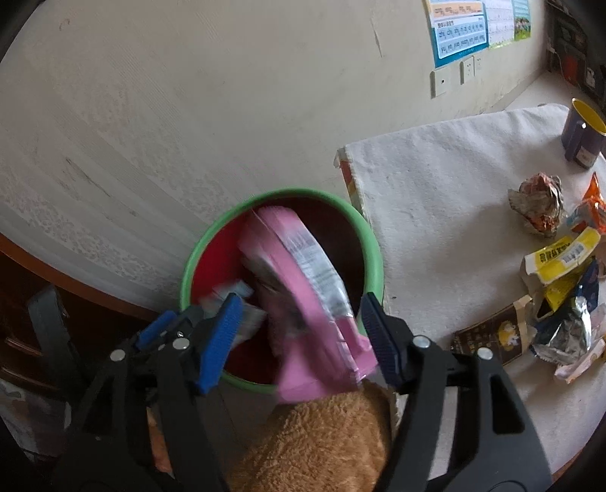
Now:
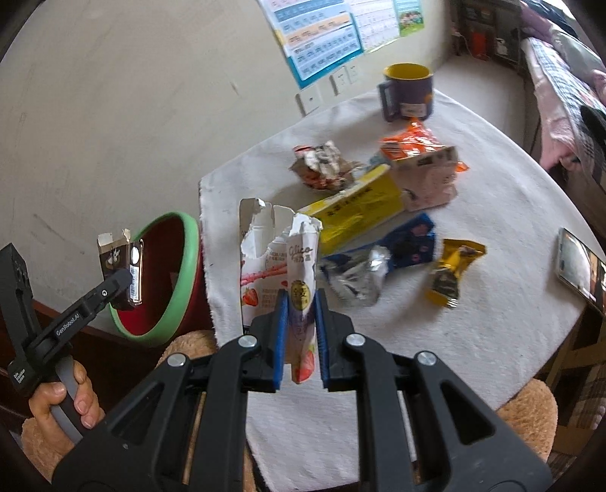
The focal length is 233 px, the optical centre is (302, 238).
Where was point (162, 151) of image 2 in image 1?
[277, 94]
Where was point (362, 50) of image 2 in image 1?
[487, 44]
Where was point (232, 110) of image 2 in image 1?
[371, 68]
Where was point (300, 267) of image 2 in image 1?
moved
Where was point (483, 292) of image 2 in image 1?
out of view
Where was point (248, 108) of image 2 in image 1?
[387, 71]
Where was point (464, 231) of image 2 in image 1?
out of view
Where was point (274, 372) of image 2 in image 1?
on the gripper
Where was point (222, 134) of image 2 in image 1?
[354, 92]
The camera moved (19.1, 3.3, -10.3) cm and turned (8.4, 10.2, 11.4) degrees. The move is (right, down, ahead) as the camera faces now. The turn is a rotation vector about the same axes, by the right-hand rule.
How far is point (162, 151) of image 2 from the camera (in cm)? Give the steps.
In image 1: (277, 94)
Lens distortion: too large to triangulate
Depth by eye: about 46.2 cm
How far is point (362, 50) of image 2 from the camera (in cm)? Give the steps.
In image 1: (487, 44)
Lens distortion: too large to triangulate
Depth by eye: about 69.3 cm
